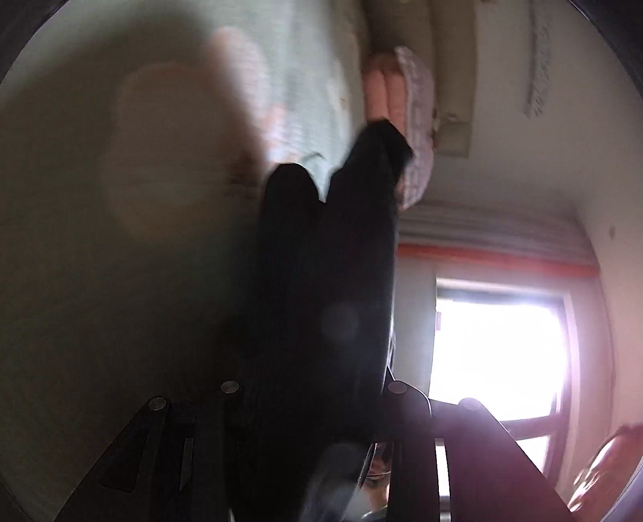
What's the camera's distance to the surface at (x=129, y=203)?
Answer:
approximately 7.3 centimeters
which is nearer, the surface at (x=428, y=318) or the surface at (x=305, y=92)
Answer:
the surface at (x=305, y=92)
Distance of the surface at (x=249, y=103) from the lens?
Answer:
approximately 13.7 centimeters
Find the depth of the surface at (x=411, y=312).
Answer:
approximately 137.6 centimeters
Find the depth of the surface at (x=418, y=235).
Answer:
approximately 150.6 centimeters
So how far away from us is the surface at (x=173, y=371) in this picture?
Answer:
approximately 10.3 centimeters
